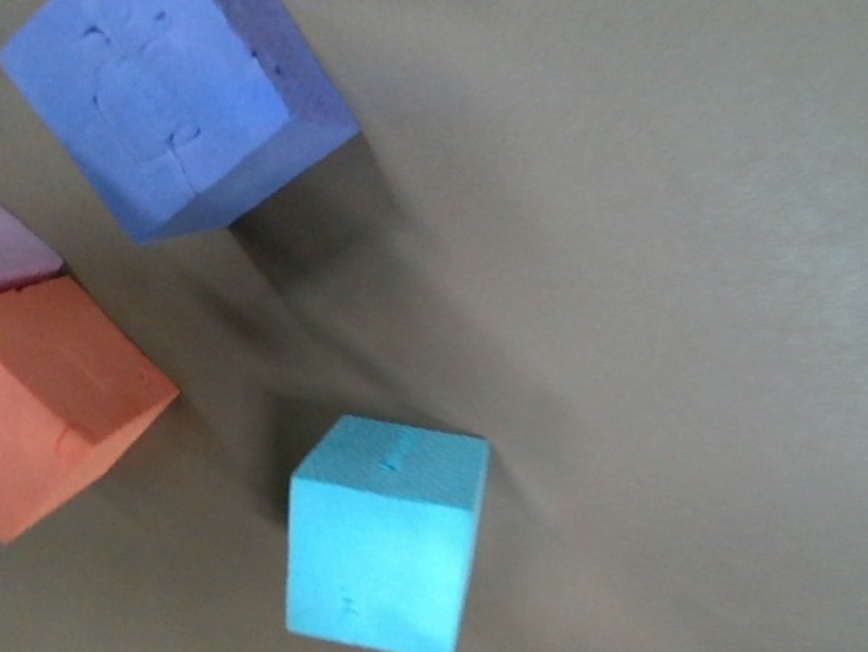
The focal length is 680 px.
As the image shows it, is the orange block @ 25,393 left or right of the light blue block @ 384,496? Answer in JSON.
Answer: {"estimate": "left"}
Is the light blue block @ 384,496 wider than 7.5 cm across? Answer in JSON.
Answer: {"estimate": false}
To bring the light blue block @ 384,496 over to the orange block @ 25,393, does the robot need to move it down or up in the image? Answer in JSON.
Answer: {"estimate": "up"}
